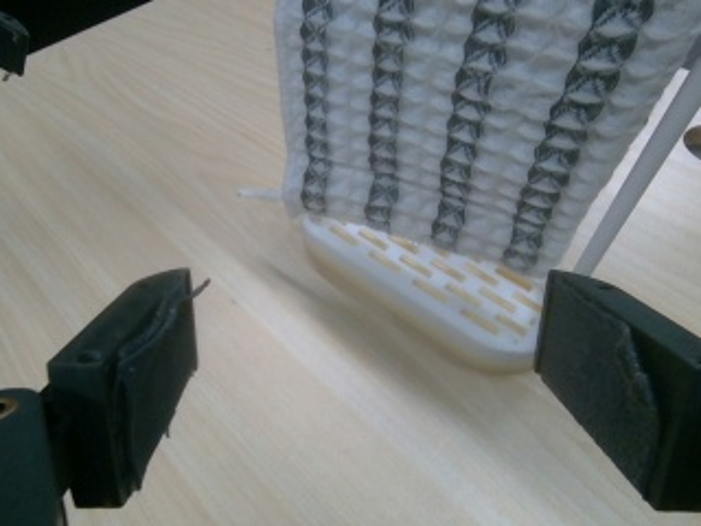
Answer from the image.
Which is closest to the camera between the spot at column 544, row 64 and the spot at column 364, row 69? the spot at column 544, row 64
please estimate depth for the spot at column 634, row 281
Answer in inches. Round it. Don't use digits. eleven inches
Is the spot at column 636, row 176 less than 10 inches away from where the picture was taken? yes
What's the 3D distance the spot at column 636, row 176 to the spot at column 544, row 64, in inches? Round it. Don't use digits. two inches
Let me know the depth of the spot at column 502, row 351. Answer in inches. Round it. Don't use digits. nine inches
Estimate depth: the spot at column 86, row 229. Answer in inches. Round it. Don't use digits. thirteen inches
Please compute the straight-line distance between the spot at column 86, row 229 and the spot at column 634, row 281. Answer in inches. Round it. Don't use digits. fourteen inches
